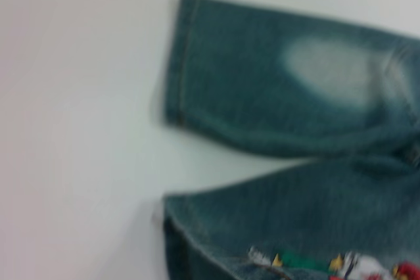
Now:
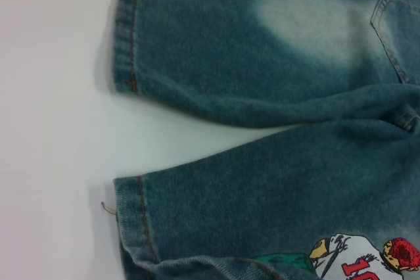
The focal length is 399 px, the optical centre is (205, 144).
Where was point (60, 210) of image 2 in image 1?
[119, 218]
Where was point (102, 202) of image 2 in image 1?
[151, 215]
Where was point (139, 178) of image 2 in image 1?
[182, 197]
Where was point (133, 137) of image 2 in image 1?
[177, 163]
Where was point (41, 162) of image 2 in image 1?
[105, 179]
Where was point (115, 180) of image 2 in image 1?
[163, 194]
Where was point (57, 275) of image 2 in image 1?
[114, 269]
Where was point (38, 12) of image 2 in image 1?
[106, 61]
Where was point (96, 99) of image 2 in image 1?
[150, 131]
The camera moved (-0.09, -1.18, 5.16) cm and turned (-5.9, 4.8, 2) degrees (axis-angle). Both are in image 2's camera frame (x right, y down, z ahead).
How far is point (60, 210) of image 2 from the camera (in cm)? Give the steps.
Match in image 1: (119, 218)
Lens distortion: small
With the camera's turn undone = (119, 218) rotated by (5.9, -4.8, -2) degrees = (87, 181)
Disparity in y = 181 - 210 = -29 px
Pixels from centre = 181 - 144 = 37 px
Depth = (focal length · move down - pixels from centre · move ahead) / disparity = (399 · (-1.18) - 37 · 5.16) / (-29) = (-470.82 - 190.92) / (-29) = -661.74 / (-29) = 22.8 cm
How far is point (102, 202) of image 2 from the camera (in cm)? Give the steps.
Match in image 1: (151, 215)
Lens distortion: small
With the camera's turn undone = (151, 215) rotated by (5.9, -4.8, -2) degrees = (119, 176)
Disparity in y = 176 - 202 = -26 px
Pixels from centre = 176 - 144 = 32 px
Depth = (focal length · move down - pixels from centre · move ahead) / disparity = (399 · (-1.18) - 32 · 5.16) / (-26) = (-470.82 - 165.12) / (-26) = -635.94 / (-26) = 24.5 cm
